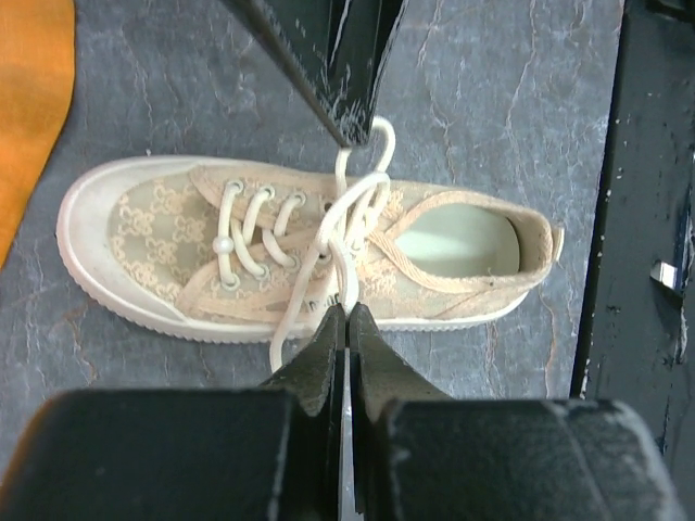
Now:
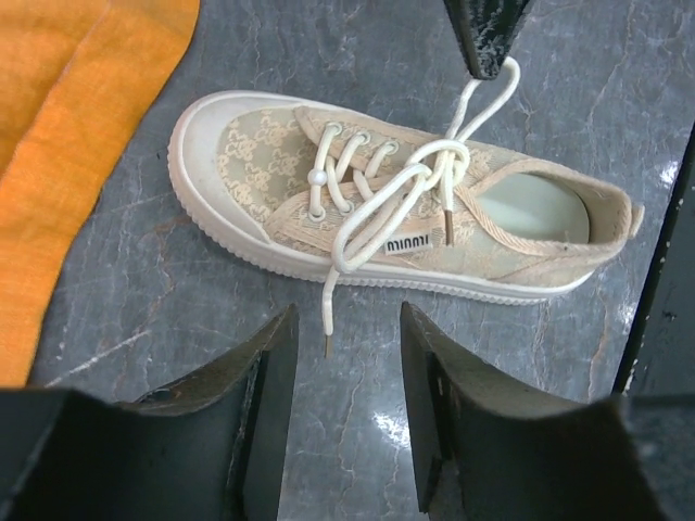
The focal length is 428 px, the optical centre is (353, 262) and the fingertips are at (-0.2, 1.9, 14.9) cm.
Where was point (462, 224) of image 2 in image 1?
[382, 272]
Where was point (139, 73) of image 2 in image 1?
[15, 152]
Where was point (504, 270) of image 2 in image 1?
[436, 310]
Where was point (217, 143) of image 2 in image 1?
[107, 225]
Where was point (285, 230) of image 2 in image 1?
[199, 305]
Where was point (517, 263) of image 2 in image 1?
[447, 302]
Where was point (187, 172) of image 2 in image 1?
[79, 261]
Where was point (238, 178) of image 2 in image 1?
[138, 258]
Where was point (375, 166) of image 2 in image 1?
[283, 223]
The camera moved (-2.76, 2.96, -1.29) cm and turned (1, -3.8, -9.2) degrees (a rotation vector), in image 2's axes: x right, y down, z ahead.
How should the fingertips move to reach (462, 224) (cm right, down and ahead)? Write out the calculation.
Same point in image 1: (382, 272)
Lens distortion: small
Without the rotation = (382, 272) rotated by (-1, 3.8, 9.2) degrees = (408, 286)
Shift in y = 286 - 224 = 62 px
Pixels from centre = 286 - 262 = 24 px
Depth = (focal length * move down - pixels from centre * move ahead) / shift = (428 * 2.96 - 24 * (-1.29)) / 62 = (1266.88 - (-30.96)) / 62 = 1297.84 / 62 = 20.9 cm
Right of the camera = (x - centre x) * depth / focal length = (462 - 353) * 20.9 / 428 = 5.3 cm
Down from the camera = (y - centre y) * depth / focal length = (224 - 262) * 20.9 / 428 = -1.9 cm
Offset = (right, down, depth) - fingertips = (5.3, -1.9, 20.9) - (-0.2, 1.9, 14.9) = (5.5, -3.8, 6.0) cm
Would the fingertips close on that exact spot? no
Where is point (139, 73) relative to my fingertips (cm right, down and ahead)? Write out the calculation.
Same point in image 1: (15, 152)
Lens distortion: small
Without the rotation = (15, 152) rotated by (-1, 3.8, 9.2) degrees = (80, 117)
Shift in x = 80 - 139 = -59 px
Pixels from centre = 80 - 353 = -273 px
Depth = (focal length * move right - pixels from centre * move ahead) / shift = (428 * (-2.76) - (-273) * (-1.29)) / (-59) = (-1181.28 - 352.17) / (-59) = -1533.45 / (-59) = 26.0 cm
Right of the camera ≈ -13.3 cm
Down from the camera ≈ -11.6 cm
Offset = (right, down, depth) - fingertips = (-13.3, -11.6, 26.0) - (-0.2, 1.9, 14.9) = (-13.1, -13.5, 11.1) cm
Would the fingertips close on that exact spot? no
